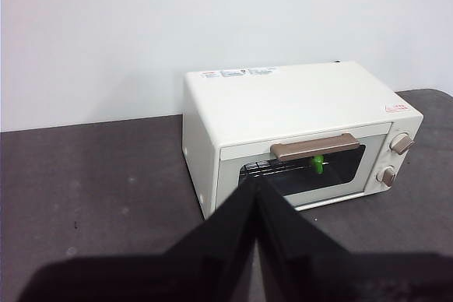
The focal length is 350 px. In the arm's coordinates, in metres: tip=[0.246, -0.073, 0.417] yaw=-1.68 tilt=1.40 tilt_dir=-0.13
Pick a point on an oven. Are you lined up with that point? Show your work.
Oven: pixel (300, 131)
Going straight down, the gripper lands: below the image
Error right in the image ≈ 0.086 m
Error up in the image ≈ 0.335 m
Image right, in the arm's axes = (cos(yaw), sin(yaw)) = (cos(-1.68), sin(-1.68)) = (-0.109, -0.994)
Image up, in the arm's axes = (-sin(yaw), cos(yaw)) = (0.994, -0.109)
Move = error right × image right + error up × image up = 0.086 × (-0.109, -0.994) + 0.335 × (0.994, -0.109) = (0.324, -0.122) m
New position = tip + move = (0.246, -0.073) + (0.324, -0.122) = (0.570, -0.195) m
Length of the move = √(0.324² + (-0.122)²) = 0.346 m
Lined up (within 0.02 m)? 0.346 ≥ 0.02, so no
